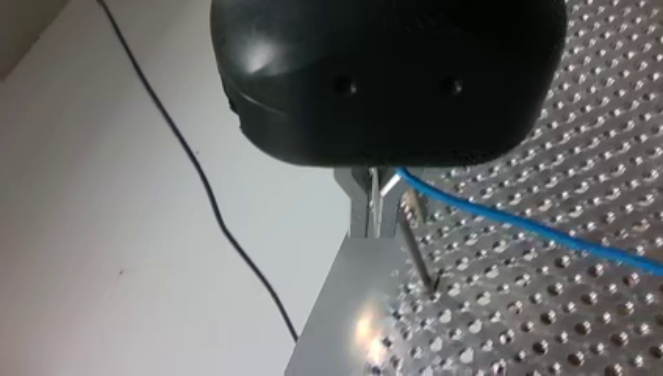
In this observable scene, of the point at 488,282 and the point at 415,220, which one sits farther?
the point at 415,220

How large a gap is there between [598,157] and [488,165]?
0.075 m

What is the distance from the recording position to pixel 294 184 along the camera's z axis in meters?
1.237

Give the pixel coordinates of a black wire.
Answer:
(199, 171)

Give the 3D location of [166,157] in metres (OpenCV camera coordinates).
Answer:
(-0.524, -0.139, 1.465)

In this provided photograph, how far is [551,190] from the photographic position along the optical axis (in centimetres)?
34.2

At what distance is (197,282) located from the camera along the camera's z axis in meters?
1.202

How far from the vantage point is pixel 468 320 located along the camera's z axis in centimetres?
31.5

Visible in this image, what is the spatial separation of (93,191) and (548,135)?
57.55 inches

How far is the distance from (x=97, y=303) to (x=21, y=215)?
0.521 meters

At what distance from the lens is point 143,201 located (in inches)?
55.37

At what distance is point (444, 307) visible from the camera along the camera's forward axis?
1.061 ft

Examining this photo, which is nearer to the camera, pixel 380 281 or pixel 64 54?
pixel 380 281

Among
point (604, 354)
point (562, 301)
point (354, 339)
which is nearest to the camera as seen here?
point (604, 354)

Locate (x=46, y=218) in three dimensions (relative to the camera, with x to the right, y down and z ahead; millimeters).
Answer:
(-913, 49, 1498)

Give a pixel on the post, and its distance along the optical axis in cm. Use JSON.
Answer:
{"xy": [415, 251], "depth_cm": 28.9}

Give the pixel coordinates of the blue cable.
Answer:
[532, 227]

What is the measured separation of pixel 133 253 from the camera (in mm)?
1317

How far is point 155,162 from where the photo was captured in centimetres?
147.0

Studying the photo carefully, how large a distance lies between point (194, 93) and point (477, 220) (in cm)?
138.4
